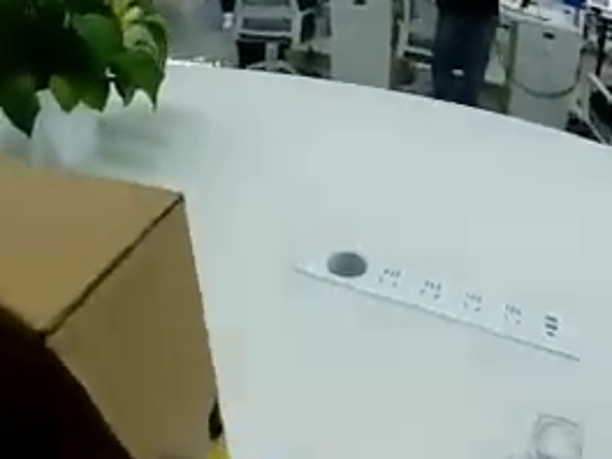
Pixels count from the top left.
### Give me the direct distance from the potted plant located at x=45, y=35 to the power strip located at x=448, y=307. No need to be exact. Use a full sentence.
The direct distance between the potted plant located at x=45, y=35 and the power strip located at x=448, y=307 works out to 541 millimetres.

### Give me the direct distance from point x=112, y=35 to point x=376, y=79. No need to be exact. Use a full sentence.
The direct distance between point x=112, y=35 and point x=376, y=79 works out to 2688 millimetres.

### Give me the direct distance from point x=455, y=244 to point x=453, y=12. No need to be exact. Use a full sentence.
The direct distance between point x=455, y=244 and point x=453, y=12 works out to 2313 millimetres.

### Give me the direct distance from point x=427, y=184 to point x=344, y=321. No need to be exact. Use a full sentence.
The direct distance between point x=427, y=184 and point x=344, y=321 works out to 287 millimetres.

